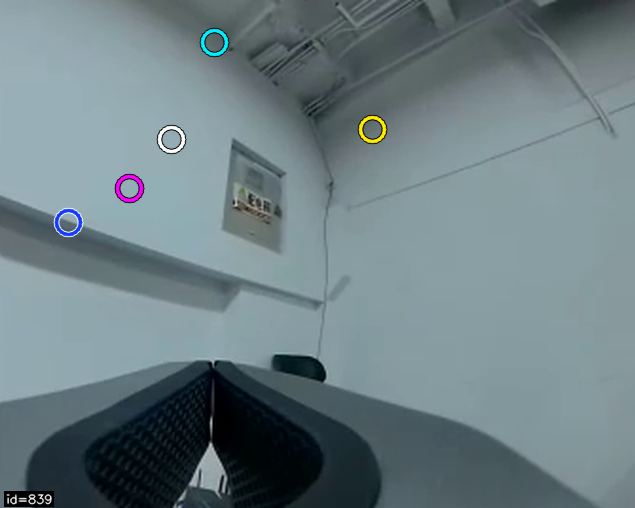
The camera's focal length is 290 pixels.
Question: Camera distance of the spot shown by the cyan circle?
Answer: 141.2 cm.

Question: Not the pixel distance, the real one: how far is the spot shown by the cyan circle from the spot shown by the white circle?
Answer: 90.1 cm.

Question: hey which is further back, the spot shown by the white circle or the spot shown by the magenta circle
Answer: The spot shown by the white circle.

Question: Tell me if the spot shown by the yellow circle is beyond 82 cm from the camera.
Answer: Yes.

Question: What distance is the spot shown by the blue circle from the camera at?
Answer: 66.9 cm.

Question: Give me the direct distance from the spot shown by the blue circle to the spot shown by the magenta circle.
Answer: 25.7 cm.

